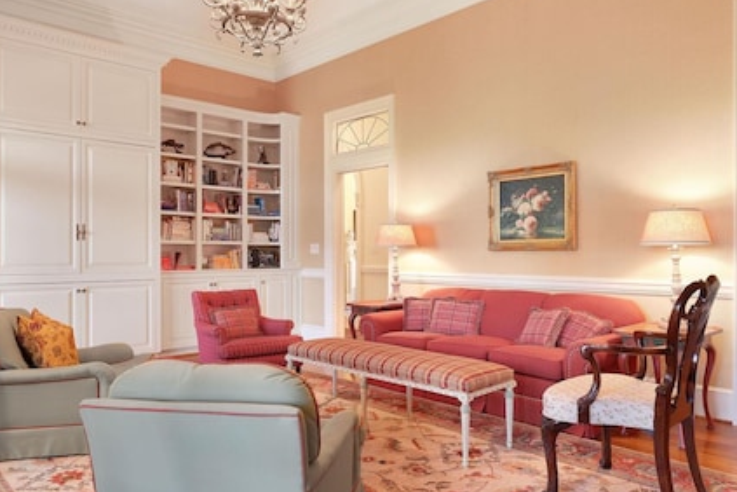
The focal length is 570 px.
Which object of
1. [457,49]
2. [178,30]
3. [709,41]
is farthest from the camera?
[178,30]

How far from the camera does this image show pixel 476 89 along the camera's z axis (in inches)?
215

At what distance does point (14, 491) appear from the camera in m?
2.78

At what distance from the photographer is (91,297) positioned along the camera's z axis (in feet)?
18.2

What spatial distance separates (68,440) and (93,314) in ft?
8.37

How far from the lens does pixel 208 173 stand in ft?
23.0

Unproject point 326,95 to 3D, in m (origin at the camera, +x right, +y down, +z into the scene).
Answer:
(-0.51, -1.85, 7.07)

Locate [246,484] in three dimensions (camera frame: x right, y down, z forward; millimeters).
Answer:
(-347, 679, 1595)

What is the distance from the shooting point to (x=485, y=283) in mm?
5357

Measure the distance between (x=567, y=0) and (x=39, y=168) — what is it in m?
4.89

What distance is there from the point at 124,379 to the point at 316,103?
235 inches

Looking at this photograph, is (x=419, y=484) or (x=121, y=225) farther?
(x=121, y=225)

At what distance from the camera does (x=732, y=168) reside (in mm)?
3871

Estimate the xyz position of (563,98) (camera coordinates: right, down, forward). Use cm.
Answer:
(165, -124, 482)

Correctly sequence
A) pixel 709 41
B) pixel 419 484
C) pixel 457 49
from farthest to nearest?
pixel 457 49 > pixel 709 41 > pixel 419 484

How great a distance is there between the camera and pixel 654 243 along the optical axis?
382 centimetres

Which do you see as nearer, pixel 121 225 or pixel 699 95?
pixel 699 95

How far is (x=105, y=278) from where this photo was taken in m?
5.65

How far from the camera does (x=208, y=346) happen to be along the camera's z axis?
16.0 feet

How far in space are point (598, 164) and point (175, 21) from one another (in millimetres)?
4897

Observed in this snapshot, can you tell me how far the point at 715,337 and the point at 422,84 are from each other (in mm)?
3591

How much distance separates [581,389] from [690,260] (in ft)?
6.52
